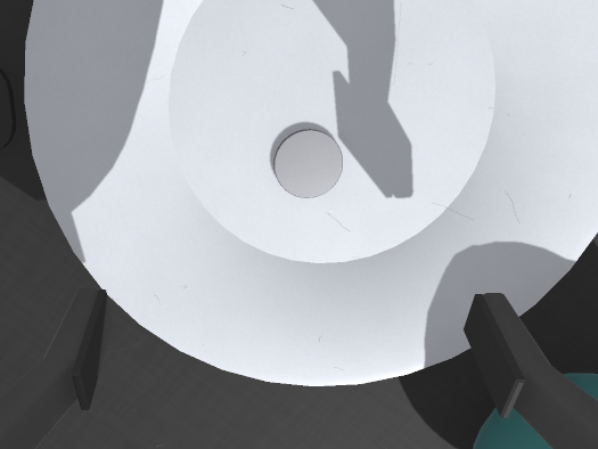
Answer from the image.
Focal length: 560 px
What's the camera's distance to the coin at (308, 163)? 15.2 centimeters
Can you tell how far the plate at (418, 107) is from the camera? 15.4 centimeters
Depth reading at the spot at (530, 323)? 18.3 centimeters
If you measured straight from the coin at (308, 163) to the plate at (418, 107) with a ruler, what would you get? 3.3 centimeters
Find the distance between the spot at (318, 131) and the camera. 15.0 centimeters
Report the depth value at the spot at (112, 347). 16.7 centimeters
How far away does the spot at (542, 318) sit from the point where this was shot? 18.3 centimeters
